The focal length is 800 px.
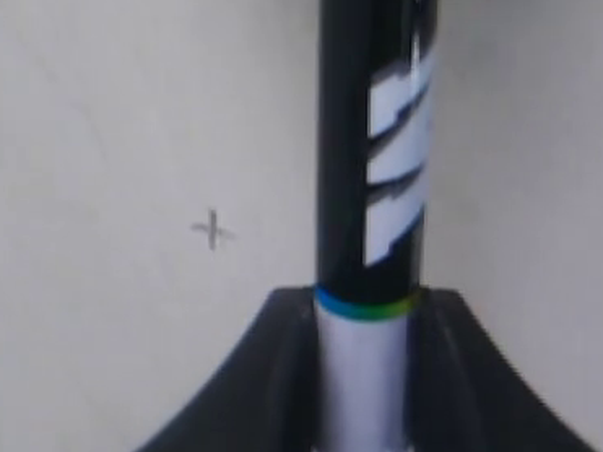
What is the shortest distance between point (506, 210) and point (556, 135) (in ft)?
0.063

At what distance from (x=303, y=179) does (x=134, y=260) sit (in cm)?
4.4

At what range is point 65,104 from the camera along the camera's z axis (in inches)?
6.48

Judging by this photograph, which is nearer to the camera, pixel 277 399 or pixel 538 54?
pixel 277 399

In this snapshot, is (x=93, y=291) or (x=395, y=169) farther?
(x=93, y=291)

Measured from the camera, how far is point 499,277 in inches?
6.75

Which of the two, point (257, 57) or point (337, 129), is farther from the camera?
point (257, 57)

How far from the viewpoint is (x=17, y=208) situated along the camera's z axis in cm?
17.9

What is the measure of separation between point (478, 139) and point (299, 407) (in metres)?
0.079

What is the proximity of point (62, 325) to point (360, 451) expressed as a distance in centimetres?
10.3

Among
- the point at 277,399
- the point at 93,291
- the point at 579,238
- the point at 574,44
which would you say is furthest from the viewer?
the point at 93,291

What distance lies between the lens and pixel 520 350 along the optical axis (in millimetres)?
180

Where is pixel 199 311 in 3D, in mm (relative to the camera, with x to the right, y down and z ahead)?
(-23, 19, 186)

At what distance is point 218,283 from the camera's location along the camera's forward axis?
0.182 m

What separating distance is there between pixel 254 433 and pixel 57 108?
0.344 feet

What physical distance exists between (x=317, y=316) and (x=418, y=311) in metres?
0.013

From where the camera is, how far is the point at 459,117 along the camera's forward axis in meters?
0.154

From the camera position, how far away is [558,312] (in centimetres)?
17.4

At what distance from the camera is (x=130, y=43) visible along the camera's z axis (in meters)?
0.156

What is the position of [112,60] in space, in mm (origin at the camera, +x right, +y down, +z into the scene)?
(-37, -32, 158)

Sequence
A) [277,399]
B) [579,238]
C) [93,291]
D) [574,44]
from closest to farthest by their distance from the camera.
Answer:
[277,399], [574,44], [579,238], [93,291]

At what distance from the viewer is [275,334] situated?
101 millimetres

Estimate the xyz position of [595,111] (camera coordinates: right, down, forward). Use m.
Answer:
(0.057, -0.022, 0.149)
